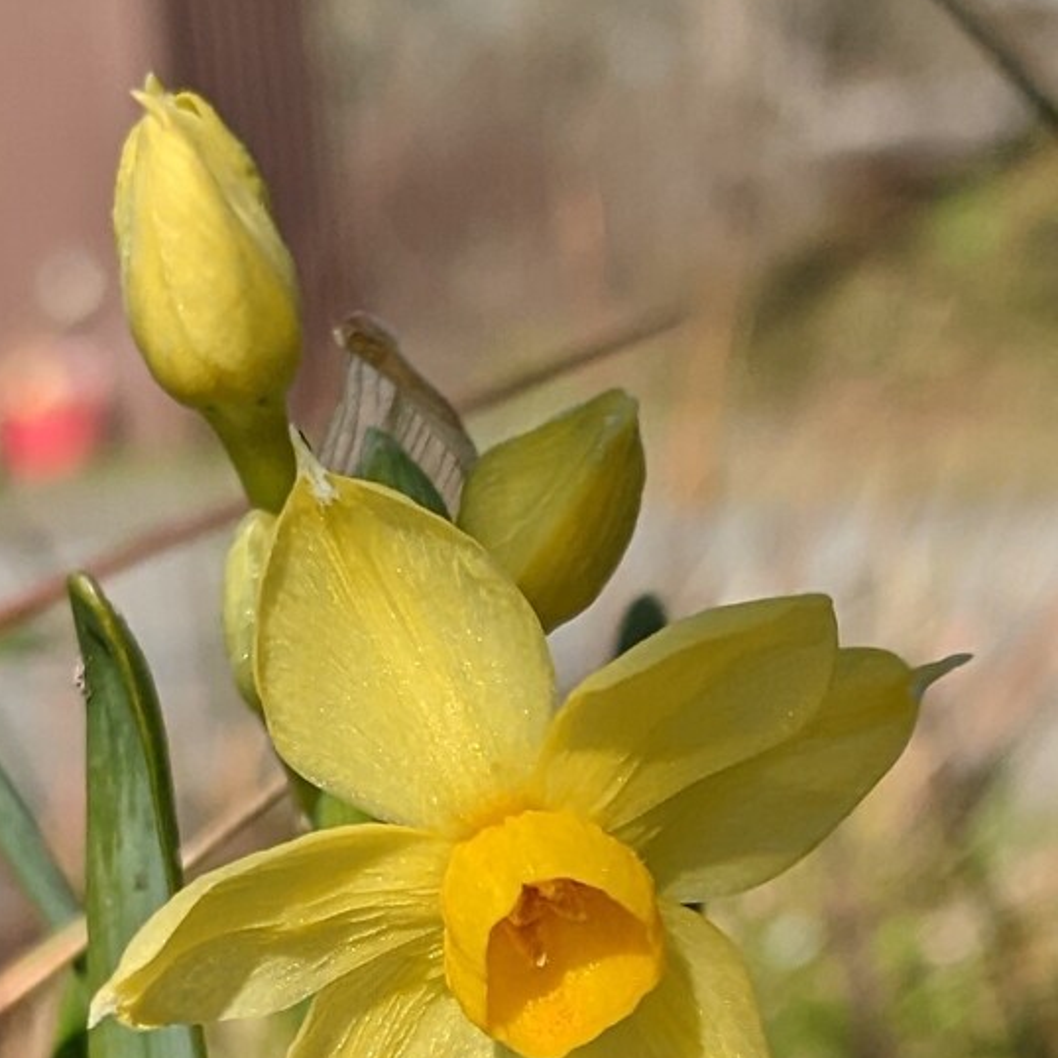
Teleop here, how wide is the yellow petal @ (398, 659) so I can set the jaws?
Answer:
1.4 centimetres
depth of the yellow petal @ (398, 659)
Answer:
14.5 centimetres
